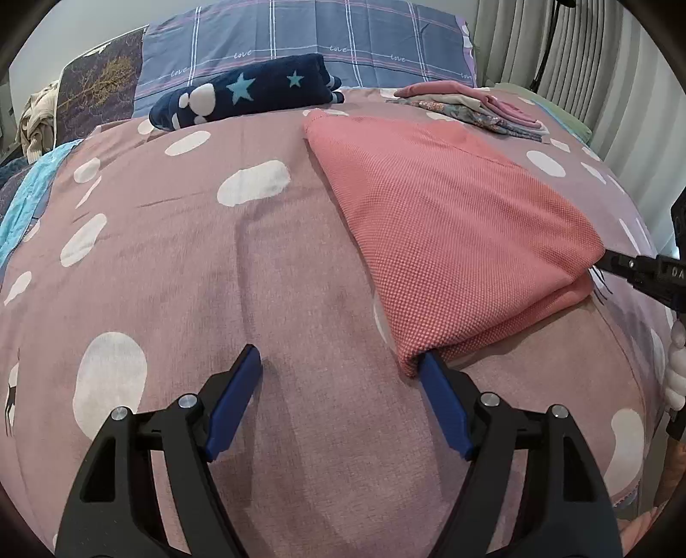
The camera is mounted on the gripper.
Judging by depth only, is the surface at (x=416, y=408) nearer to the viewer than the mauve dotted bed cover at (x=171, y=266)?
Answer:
Yes.
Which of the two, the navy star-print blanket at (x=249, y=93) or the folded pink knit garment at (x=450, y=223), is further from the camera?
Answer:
The navy star-print blanket is the more distant one.
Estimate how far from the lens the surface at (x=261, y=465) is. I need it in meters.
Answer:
I'd estimate 0.086 m.
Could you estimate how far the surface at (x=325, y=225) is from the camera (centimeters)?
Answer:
I'd estimate 17.6 cm.
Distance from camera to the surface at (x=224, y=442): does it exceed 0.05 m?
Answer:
Yes.
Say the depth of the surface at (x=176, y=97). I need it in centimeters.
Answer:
33.4 cm or so.
